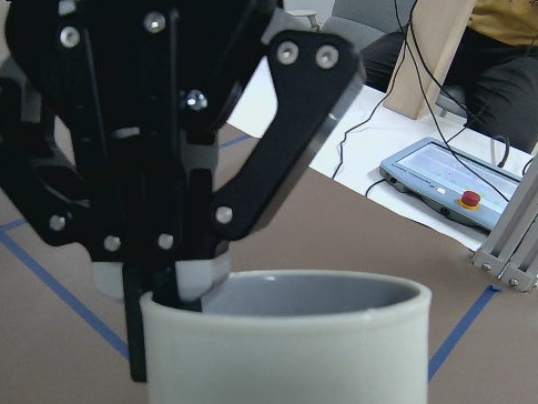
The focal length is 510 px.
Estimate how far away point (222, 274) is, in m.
0.154
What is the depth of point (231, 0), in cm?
12.9
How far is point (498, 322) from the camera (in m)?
0.526
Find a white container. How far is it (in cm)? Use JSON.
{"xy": [286, 390], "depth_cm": 11.3}
